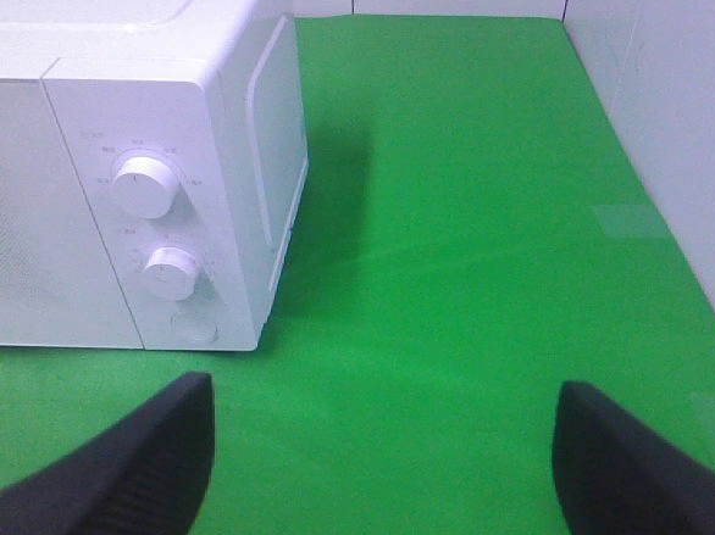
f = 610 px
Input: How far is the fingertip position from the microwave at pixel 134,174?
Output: Around 308 mm to the microwave at pixel 134,174.
